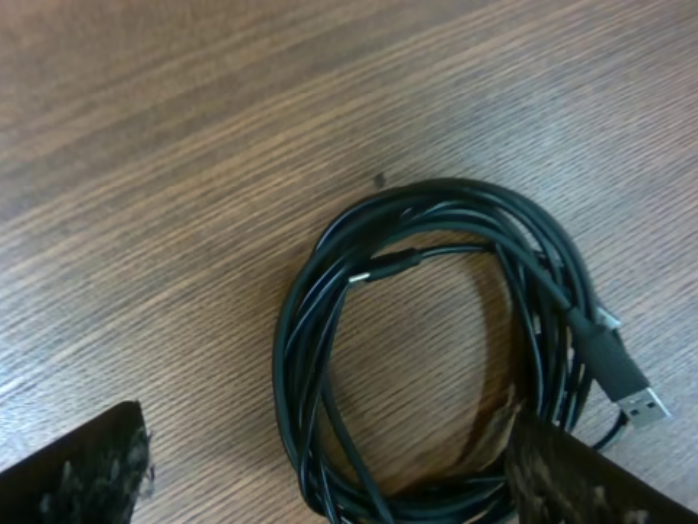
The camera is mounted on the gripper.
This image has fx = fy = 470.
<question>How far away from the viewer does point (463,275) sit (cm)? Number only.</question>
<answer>18.6</answer>
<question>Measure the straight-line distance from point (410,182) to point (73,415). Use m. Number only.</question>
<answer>0.141</answer>
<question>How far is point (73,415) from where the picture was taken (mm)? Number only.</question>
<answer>147</answer>
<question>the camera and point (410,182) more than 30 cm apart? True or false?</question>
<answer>False.</answer>
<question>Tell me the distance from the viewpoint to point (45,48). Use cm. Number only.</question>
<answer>14.7</answer>
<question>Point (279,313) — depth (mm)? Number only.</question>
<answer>156</answer>
